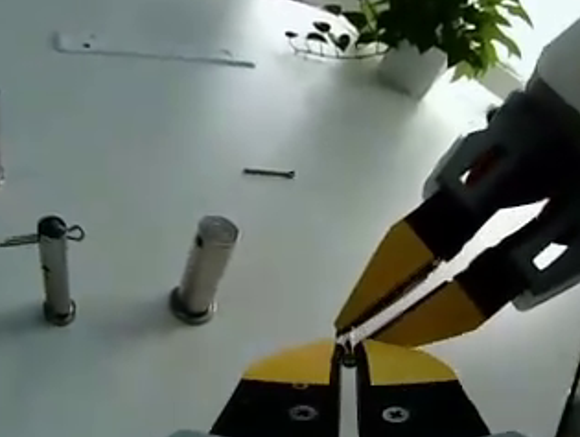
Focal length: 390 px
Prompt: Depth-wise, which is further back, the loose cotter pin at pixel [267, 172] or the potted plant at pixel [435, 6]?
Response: The potted plant

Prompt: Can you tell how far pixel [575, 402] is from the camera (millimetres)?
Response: 252 mm

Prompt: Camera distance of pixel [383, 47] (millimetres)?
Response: 770 mm

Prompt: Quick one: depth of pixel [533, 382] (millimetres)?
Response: 269 mm

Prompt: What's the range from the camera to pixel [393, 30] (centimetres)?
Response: 69.8 cm

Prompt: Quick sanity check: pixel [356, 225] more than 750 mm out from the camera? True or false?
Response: False

